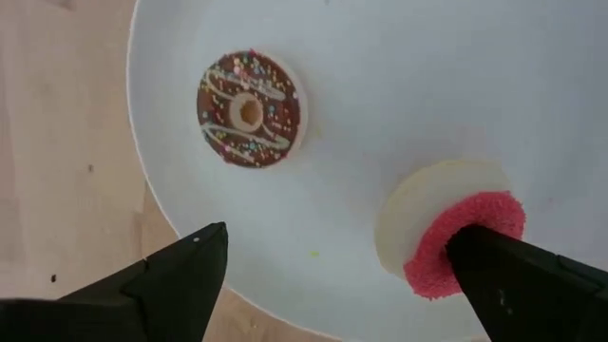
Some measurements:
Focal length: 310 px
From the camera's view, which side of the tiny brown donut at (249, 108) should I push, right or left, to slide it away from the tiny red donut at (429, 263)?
right
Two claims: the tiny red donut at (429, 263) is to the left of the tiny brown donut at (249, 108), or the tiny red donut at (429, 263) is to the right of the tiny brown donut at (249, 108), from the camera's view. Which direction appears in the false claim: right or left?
left
